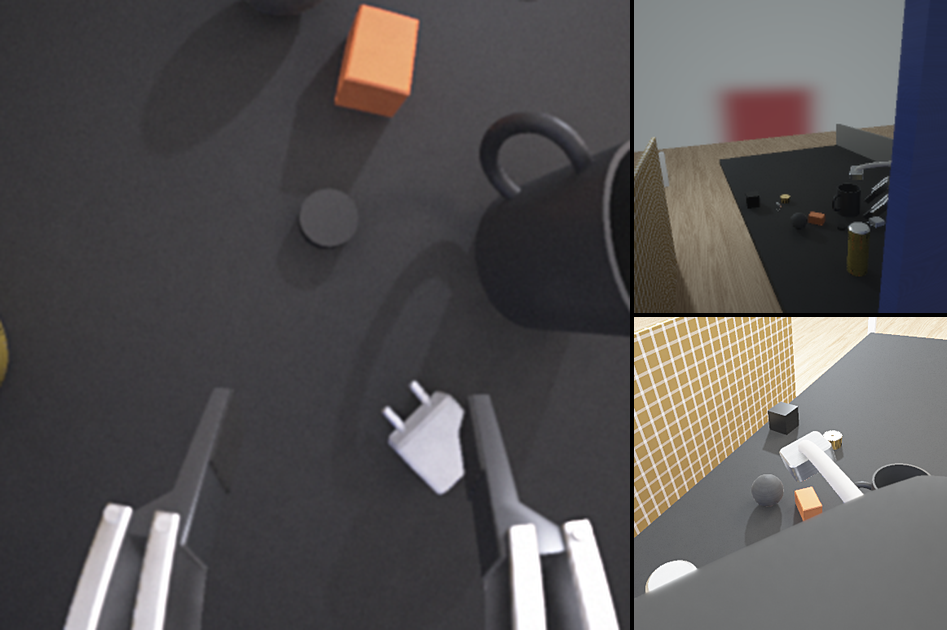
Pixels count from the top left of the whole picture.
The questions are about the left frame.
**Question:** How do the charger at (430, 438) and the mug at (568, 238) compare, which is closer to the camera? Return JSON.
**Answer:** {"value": "mug"}

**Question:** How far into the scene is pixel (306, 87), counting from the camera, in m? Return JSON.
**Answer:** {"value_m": 0.205}

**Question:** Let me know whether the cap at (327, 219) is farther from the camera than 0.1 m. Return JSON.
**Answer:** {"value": true}

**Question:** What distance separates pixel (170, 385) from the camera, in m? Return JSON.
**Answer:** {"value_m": 0.198}

